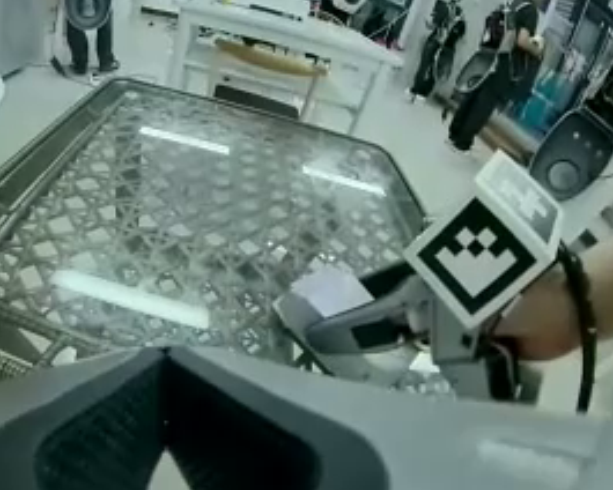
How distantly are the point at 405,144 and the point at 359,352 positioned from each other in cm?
321.2

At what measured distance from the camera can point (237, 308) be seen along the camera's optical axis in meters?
0.35

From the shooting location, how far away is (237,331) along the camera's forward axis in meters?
0.34

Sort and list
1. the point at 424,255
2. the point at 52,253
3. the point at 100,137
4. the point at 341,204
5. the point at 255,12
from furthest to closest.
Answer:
the point at 255,12
the point at 341,204
the point at 100,137
the point at 52,253
the point at 424,255

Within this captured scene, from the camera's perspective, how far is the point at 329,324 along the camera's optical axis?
0.998 feet

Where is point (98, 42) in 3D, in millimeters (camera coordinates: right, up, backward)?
(-1352, 1413, -1844)

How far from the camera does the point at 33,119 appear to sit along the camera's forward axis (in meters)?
1.35

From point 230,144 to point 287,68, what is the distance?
0.61 m

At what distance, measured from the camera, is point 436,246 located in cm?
22.6

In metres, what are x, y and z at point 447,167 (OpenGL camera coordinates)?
(1.266, 0.636, -3.218)

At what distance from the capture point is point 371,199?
612 millimetres

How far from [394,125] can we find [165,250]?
3.53 metres

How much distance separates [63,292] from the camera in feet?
0.88

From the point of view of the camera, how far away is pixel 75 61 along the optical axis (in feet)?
5.94

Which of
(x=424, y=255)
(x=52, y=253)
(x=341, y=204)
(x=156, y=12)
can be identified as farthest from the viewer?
(x=156, y=12)

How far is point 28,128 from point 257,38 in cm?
126.1

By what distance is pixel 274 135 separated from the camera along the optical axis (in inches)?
25.71

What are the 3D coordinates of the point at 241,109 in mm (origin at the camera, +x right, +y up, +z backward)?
(-119, 275, -679)

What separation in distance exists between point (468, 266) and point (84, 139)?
485 mm

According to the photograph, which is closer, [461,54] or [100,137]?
[100,137]

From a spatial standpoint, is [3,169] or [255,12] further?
[255,12]

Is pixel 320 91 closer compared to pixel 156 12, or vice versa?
pixel 320 91

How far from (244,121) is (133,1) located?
4.46 m
